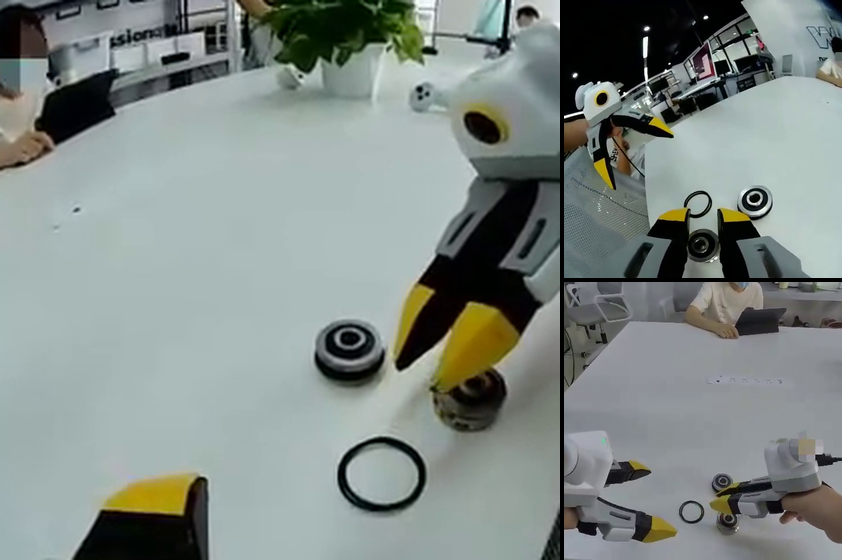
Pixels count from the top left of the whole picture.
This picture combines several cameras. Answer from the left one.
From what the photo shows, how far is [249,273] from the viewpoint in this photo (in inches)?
14.43

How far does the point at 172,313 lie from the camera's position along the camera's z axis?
334mm

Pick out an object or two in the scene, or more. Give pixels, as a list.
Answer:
- ring (381, 473)

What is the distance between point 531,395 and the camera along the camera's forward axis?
22.6cm

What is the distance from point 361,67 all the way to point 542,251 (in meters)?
0.799

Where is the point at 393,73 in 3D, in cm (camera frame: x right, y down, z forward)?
(30.3, -62.0, 114.4)

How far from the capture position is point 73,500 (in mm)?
211

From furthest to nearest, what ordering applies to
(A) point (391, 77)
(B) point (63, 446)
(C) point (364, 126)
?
(A) point (391, 77) → (C) point (364, 126) → (B) point (63, 446)

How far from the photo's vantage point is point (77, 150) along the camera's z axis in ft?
2.587

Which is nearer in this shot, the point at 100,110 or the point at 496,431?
the point at 496,431

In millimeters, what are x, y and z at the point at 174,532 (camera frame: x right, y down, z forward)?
(-27, 54, 82)

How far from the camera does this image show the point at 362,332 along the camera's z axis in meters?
0.266

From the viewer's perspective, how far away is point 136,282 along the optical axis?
1.236 ft

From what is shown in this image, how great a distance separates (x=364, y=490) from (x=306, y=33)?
86.4cm

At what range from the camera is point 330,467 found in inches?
8.41

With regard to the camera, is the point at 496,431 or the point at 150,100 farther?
the point at 150,100

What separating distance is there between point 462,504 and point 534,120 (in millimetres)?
198

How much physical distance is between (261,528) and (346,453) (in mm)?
63
